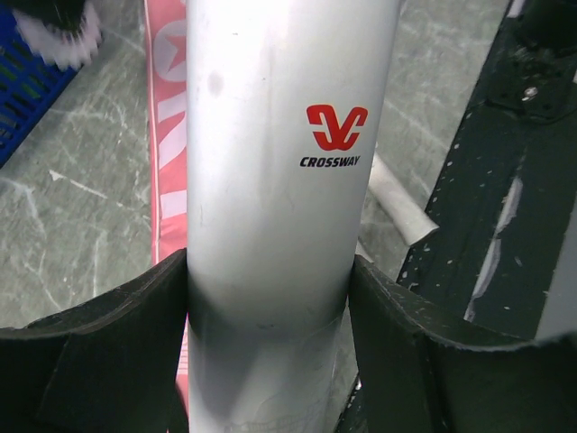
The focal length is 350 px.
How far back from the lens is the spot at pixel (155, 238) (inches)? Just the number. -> 14.5
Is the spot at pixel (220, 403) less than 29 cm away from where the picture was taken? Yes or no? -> yes
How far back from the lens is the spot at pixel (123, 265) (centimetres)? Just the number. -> 38.1
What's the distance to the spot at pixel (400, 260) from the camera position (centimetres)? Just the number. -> 33.2
